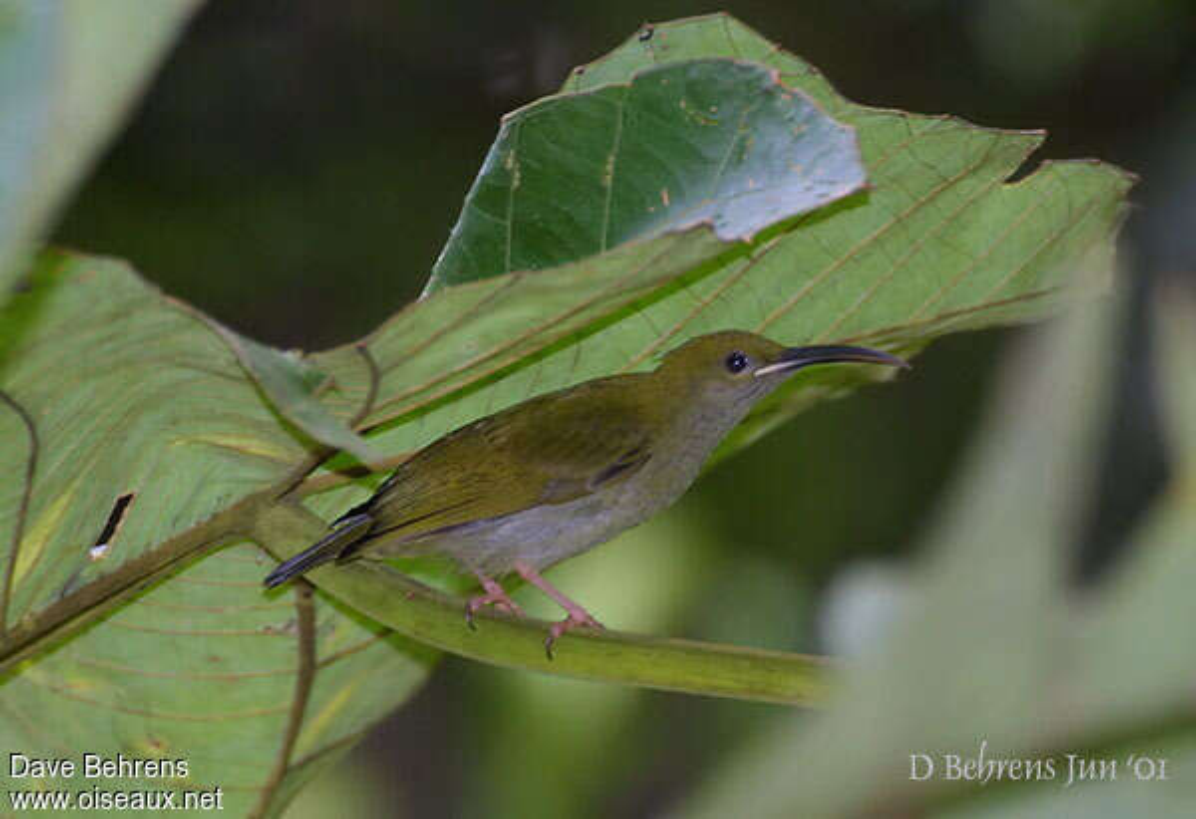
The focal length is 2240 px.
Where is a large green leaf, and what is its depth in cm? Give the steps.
Position in the image: (766, 285)
Opposite edges: (329, 369), (1131, 178)
Apparent size = sqrt((1131 - 329)**2 + (369 - 178)**2) = 824 px
True size ~ 18.3 cm
Distance from the camera = focal length * true size / apparent size = 2240 * 18.3 / 824 = 49.7 cm
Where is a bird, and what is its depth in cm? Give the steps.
Position in the image: (569, 469)
Opposite edges: (264, 582), (892, 355)
Apparent size = sqrt((892 - 264)**2 + (582 - 355)**2) = 668 px
True size ~ 18.8 cm
Distance from the camera = focal length * true size / apparent size = 2240 * 18.8 / 668 = 63.0 cm
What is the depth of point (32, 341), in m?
0.424
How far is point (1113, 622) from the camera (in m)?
0.322
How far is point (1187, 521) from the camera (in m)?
0.324
